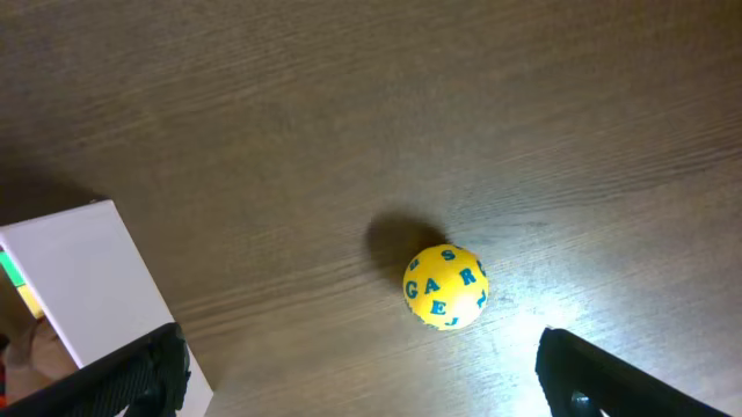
1. Camera distance of the yellow lettered ball (centimeters)?
About 26.5 cm from the camera.
2. Before I do anything, I need to know how wide the yellow lettered ball is. [centimeters]
It measures about 6.1 cm.
